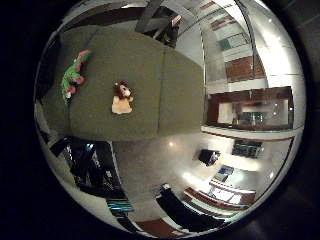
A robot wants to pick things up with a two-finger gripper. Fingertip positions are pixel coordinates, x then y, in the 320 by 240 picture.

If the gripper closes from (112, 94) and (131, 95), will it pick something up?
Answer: Yes

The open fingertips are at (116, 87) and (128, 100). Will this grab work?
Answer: No

